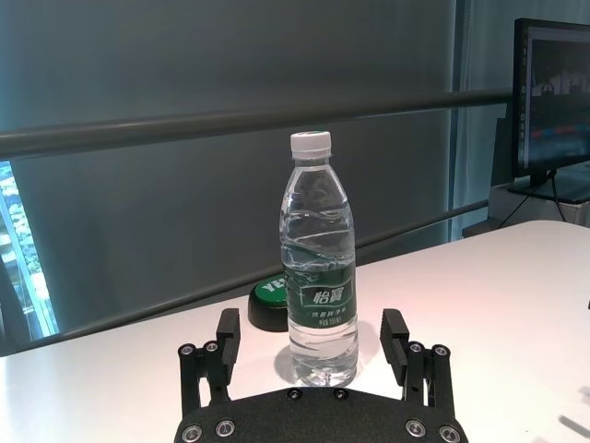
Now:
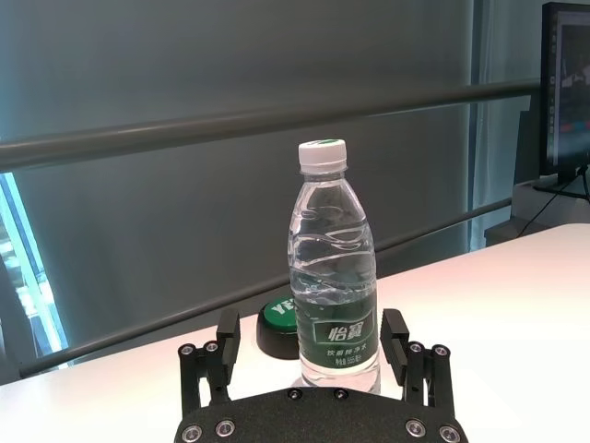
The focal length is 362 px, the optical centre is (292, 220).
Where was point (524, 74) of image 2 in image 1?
[500, 83]
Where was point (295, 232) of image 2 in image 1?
[285, 212]
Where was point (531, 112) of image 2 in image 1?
[506, 119]
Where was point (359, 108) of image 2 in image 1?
[345, 110]
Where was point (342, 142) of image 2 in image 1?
[327, 133]
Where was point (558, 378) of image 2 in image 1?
[510, 344]
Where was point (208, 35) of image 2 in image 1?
[204, 36]
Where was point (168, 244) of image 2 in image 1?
[160, 236]
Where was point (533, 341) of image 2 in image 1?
[492, 316]
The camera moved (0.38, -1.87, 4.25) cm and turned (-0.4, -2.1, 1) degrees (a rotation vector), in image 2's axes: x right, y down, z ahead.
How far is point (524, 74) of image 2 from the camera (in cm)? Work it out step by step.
Match in image 1: (500, 83)
Lens distortion: small
Corrected for the turn = (500, 83) rotated by (0.4, 2.1, -1) degrees = (516, 73)
Parallax in x = 516 − 524 = -8 px, too small to triangulate
Estimated depth ≈ 137.9 cm
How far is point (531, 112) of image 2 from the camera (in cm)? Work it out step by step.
Match in image 1: (506, 119)
Lens distortion: small
Corrected for the turn = (506, 119) rotated by (0.4, 2.1, -1) degrees = (523, 110)
Parallax in x = 523 − 531 = -8 px, too small to triangulate
Estimated depth ≈ 111.3 cm
